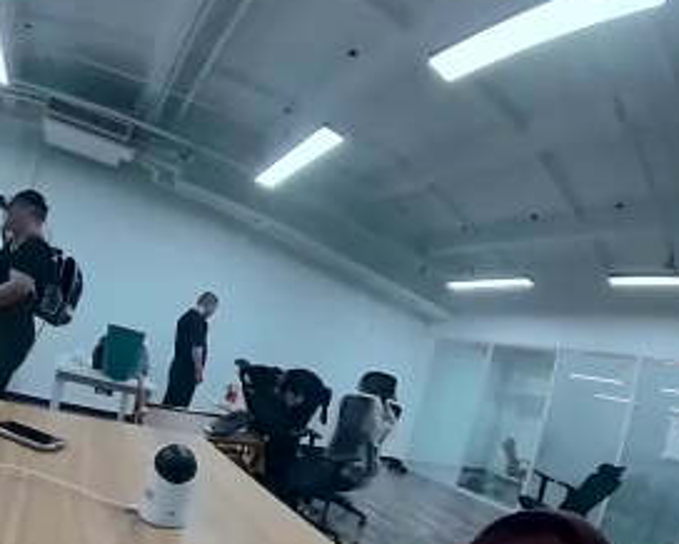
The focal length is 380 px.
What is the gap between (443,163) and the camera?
14.566 feet

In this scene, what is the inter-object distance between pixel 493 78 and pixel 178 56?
2592 mm

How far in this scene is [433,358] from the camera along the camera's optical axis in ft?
21.77

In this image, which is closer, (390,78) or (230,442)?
(230,442)

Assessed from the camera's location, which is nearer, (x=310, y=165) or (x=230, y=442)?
(x=230, y=442)

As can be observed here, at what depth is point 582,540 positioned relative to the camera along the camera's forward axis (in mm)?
144

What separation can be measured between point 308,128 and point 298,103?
38.4cm

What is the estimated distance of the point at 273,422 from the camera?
1797 mm

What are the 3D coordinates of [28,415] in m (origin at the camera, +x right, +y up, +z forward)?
(-0.746, -0.300, 0.672)

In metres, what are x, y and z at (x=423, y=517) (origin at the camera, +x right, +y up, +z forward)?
(0.913, -2.319, 3.156)

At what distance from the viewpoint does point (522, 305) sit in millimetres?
5905

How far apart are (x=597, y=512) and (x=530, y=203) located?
3.89m

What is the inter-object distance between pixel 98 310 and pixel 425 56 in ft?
12.98

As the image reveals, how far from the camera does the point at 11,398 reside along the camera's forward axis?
9.306ft

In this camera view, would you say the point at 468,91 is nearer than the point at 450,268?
Yes

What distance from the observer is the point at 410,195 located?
5219 mm

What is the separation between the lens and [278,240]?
522.1cm

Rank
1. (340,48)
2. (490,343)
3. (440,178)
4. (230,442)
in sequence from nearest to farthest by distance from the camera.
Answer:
(230,442), (340,48), (440,178), (490,343)

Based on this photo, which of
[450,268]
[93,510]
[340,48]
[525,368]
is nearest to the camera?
[93,510]

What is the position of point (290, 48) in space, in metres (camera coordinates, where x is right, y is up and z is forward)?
(-0.354, 1.950, 3.244)

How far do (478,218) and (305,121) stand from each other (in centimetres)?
265.5

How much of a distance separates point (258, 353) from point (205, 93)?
3.08 m

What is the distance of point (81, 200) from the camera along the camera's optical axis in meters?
3.75
